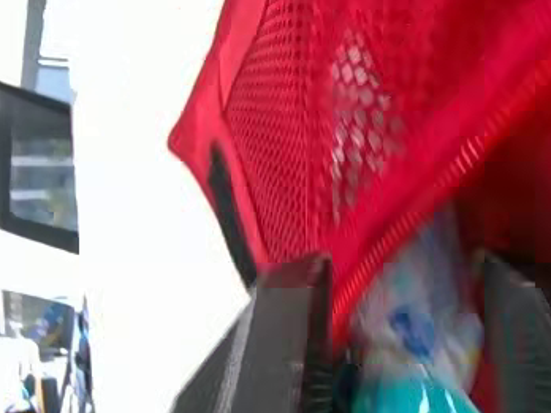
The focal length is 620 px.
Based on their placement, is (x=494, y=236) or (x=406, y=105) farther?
(x=406, y=105)

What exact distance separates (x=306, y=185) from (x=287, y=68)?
3.2 cm

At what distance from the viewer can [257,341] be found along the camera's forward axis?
7.0 cm

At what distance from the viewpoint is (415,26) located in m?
0.091

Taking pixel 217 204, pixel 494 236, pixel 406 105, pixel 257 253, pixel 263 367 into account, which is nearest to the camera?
pixel 263 367

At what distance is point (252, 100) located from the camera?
6.91 inches

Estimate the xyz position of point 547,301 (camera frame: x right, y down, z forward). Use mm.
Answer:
(31, 11, 67)

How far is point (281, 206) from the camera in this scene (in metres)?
0.151

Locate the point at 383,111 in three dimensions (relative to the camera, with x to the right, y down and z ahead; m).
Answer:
(0.021, -0.018, 0.119)

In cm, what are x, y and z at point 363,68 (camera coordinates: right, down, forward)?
(1.5, -2.4, 10.6)

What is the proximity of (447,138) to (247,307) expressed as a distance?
0.111 feet

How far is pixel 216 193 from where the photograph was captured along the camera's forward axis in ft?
0.700

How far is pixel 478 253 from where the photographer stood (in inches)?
3.54

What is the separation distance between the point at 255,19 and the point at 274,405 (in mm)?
132

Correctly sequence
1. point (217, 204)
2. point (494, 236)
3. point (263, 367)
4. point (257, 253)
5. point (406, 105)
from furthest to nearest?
point (217, 204), point (257, 253), point (406, 105), point (494, 236), point (263, 367)

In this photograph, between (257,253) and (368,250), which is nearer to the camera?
(368,250)

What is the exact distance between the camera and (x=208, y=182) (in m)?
0.220

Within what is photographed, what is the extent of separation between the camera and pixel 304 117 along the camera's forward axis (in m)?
0.134

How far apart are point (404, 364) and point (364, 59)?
0.179 ft

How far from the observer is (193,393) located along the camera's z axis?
6.7cm

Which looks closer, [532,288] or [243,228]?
[532,288]

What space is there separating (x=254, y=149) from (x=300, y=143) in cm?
3.9

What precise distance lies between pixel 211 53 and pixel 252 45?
46 mm
